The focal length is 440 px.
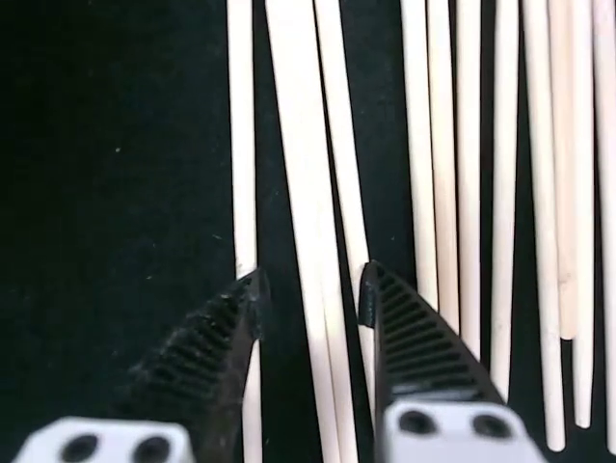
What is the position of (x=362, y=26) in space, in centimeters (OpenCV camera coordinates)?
(1.4, -5.2, 11.1)

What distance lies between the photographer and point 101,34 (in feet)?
0.334

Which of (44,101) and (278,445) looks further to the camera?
(278,445)

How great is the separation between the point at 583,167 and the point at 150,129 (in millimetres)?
122

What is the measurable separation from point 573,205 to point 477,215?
30 millimetres

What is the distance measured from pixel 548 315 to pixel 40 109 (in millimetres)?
155

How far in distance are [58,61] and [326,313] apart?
0.095 metres

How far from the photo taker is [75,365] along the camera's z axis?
121mm

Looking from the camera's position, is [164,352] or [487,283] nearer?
[164,352]

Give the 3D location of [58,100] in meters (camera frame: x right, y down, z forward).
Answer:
(-0.060, -0.031, 0.104)

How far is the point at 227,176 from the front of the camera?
0.115m

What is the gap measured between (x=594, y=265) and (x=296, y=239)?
98 millimetres

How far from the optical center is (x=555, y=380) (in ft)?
0.485

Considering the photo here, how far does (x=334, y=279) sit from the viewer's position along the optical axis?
0.417 ft

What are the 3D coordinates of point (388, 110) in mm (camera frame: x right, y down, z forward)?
(22, -33, 118)

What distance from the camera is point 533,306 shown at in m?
0.141

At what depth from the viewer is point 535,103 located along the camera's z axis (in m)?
0.123

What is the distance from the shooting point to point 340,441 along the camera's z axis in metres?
0.140

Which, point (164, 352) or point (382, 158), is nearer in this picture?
point (164, 352)

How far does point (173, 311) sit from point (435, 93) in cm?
9.3

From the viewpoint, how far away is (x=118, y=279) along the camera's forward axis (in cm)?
11.7
